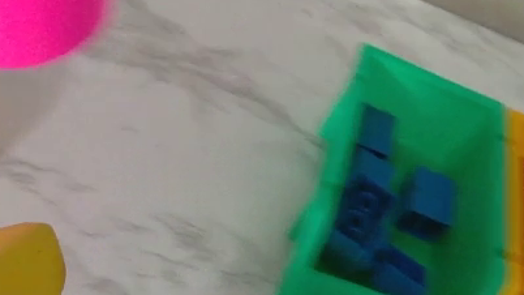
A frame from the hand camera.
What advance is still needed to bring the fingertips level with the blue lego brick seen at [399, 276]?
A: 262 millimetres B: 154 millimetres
B
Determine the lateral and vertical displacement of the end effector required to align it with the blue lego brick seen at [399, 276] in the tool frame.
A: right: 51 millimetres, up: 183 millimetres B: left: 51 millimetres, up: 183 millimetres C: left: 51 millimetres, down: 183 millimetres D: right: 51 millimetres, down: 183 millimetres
D
